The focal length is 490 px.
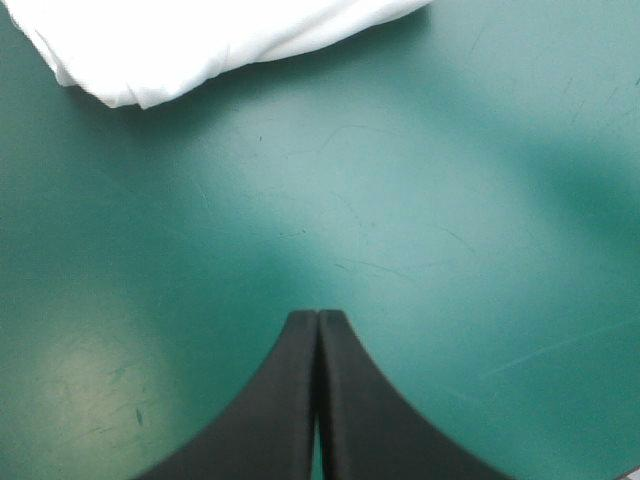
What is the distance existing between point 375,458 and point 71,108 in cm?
30.8

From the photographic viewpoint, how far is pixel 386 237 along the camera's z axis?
313mm

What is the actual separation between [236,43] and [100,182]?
4.78 inches

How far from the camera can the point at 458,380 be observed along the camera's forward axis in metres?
0.309

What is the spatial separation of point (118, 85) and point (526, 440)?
12.71 inches

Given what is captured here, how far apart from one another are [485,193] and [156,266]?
21.2 cm

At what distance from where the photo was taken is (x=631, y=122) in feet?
1.072

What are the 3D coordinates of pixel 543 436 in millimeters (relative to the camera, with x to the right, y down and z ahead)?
(141, 137, 310)

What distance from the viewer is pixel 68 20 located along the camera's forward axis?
295mm

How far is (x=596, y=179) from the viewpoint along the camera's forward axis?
32.3cm

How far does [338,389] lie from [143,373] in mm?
251

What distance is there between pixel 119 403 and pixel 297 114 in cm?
20.6

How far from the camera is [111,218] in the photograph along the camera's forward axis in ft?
0.998

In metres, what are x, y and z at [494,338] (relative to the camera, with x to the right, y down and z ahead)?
(0.112, 0.077, 0.312)

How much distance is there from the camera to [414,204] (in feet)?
1.035

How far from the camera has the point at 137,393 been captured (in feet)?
0.979

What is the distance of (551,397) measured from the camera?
12.28 inches

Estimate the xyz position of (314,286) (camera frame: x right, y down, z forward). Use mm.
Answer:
(-1, 45, 308)
